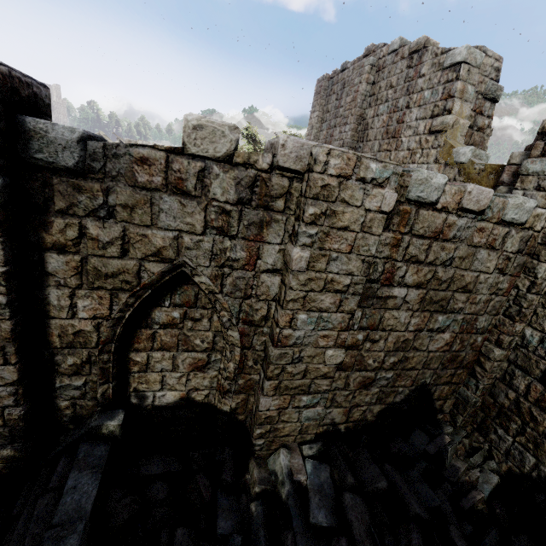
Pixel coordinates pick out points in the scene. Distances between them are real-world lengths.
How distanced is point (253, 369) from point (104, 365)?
2.34 m

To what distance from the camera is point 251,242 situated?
13.1 feet

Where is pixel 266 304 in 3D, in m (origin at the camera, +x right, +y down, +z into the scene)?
(-0.10, 0.52, 4.43)

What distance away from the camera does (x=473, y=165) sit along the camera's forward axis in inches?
291

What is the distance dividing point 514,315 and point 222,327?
6.15m

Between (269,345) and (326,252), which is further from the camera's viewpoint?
(269,345)

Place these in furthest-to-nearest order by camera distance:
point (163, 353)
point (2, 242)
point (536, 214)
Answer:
point (536, 214), point (163, 353), point (2, 242)

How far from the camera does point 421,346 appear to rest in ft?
19.0

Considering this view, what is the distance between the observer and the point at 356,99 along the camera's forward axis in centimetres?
1255

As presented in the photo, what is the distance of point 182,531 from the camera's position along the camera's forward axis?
4.16 meters

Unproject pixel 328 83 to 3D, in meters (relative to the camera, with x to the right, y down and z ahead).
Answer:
(3.34, -11.33, 16.30)

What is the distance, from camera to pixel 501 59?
8422 millimetres

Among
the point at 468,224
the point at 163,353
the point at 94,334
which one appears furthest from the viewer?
the point at 468,224

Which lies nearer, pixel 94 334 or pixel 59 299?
pixel 59 299

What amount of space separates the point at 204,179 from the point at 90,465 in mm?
4182

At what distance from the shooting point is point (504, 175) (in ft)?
21.2

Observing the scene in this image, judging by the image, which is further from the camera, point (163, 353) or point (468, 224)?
point (468, 224)

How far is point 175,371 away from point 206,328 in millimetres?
997

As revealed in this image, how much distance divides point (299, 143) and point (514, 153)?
19.6 ft

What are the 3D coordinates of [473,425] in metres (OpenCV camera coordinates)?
(4.96, 3.76, 6.73)

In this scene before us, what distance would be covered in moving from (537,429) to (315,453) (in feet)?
15.1

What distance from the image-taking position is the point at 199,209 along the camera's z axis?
3643mm

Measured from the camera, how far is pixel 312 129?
17234 millimetres
